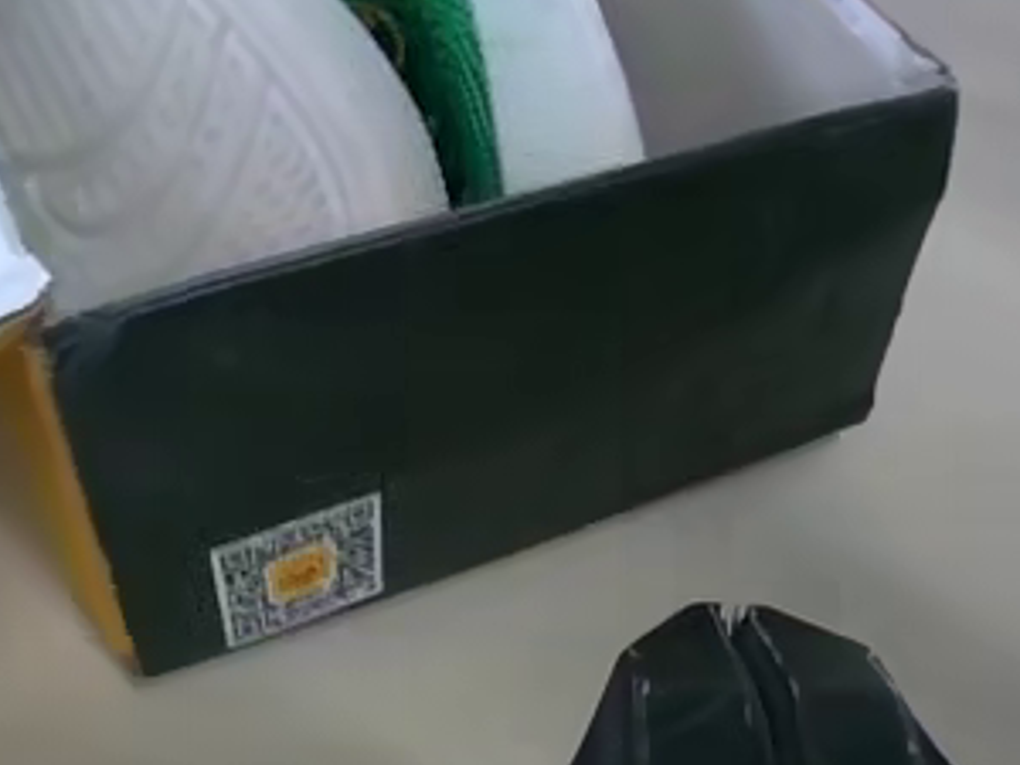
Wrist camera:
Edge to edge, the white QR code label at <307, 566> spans 2.2 centimetres.
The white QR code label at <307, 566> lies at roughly 18.2 centimetres from the camera.
